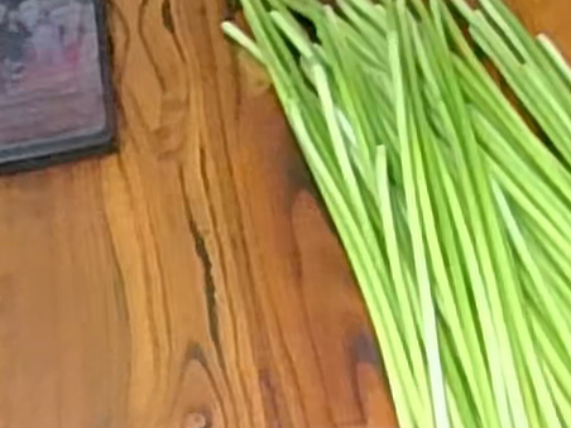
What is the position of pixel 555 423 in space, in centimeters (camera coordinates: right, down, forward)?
(10.9, 8.5, 39.4)

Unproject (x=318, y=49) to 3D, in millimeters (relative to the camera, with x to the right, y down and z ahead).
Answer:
(19, -87, 547)

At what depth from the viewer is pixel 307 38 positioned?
558 mm

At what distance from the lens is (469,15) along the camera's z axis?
575 millimetres

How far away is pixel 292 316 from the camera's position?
469 mm

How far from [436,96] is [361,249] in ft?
0.306

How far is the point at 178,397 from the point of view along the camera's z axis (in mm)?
448

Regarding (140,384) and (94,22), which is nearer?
(140,384)

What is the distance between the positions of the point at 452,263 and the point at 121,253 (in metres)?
0.161

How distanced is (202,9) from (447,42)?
149mm

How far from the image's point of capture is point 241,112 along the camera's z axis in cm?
55.6

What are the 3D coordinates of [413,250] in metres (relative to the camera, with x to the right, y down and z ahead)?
(0.059, 0.017, 0.460)

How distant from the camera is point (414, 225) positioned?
1.527 feet

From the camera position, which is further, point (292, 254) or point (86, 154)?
point (86, 154)

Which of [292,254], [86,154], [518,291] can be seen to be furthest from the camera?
[86,154]

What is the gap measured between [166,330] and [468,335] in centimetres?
14.0

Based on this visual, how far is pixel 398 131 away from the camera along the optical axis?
49.4 centimetres

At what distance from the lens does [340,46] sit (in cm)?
54.5

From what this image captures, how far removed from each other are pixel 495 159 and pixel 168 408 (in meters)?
0.195

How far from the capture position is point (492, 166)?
48.3 centimetres

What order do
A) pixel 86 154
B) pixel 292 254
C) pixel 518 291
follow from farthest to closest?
1. pixel 86 154
2. pixel 292 254
3. pixel 518 291

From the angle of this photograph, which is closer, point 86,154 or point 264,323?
point 264,323

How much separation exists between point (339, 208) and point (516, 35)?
15.8cm
